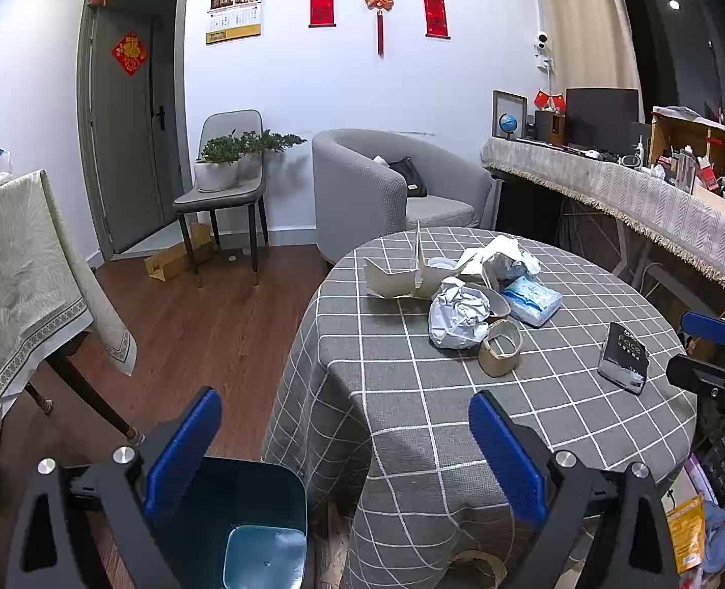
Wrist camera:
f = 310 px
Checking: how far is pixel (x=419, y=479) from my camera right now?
about 167 millimetres
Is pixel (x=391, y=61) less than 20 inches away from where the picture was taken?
no
